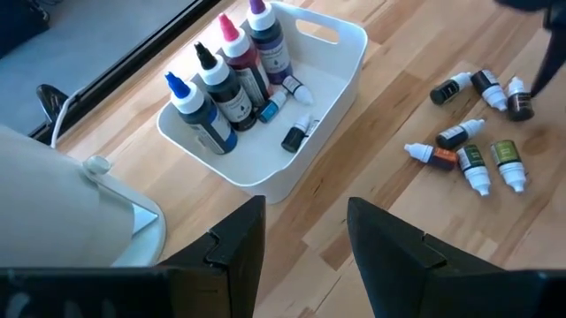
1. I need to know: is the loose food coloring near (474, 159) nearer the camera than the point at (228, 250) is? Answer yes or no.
No.
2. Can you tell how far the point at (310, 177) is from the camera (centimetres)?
Estimated at 31.5 centimetres.
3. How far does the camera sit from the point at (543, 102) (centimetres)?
30.0 centimetres or so.
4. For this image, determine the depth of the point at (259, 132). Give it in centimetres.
I'd say 34.9 centimetres.
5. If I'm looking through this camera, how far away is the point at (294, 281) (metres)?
I'd estimate 0.274 metres.
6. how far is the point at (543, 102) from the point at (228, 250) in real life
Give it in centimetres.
Roughly 38.0 centimetres.
